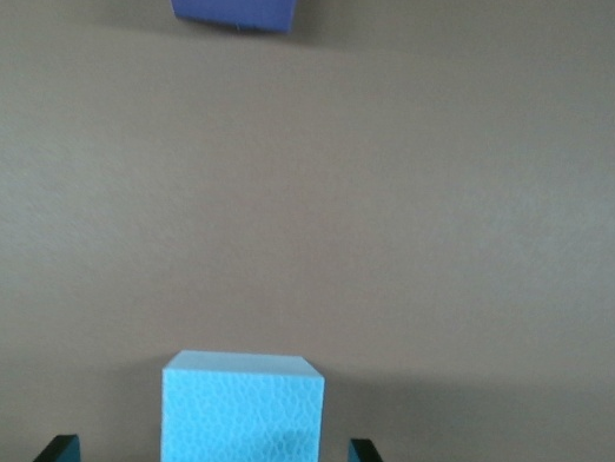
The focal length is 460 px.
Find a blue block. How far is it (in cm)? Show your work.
Position in the image: (240, 422)
Opposite edges: (161, 442), (319, 449)
Apparent size = sqrt((319 - 161)**2 + (449 - 442)**2) = 158 px
Physical size ~ 5.7 cm
Distance = focal length * physical size / apparent size = 460 * 5.7 / 158 = 16.6 cm
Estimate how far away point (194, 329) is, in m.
0.227
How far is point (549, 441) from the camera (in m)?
0.233
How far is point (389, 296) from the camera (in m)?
0.232
